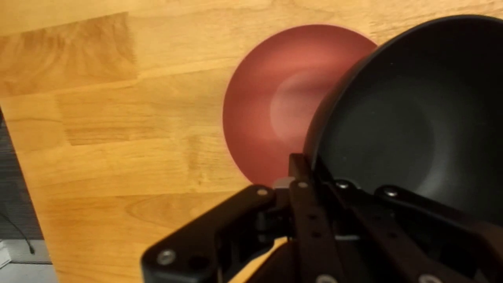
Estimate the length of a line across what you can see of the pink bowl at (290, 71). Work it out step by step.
Real size ~ 15.3 cm
Edge pixels: (234, 161), (328, 25)
Size in pixels = sqrt((328 - 234)**2 + (161 - 25)**2) = 165 px
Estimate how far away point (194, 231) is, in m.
0.096
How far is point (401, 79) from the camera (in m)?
0.186
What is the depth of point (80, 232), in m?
0.442
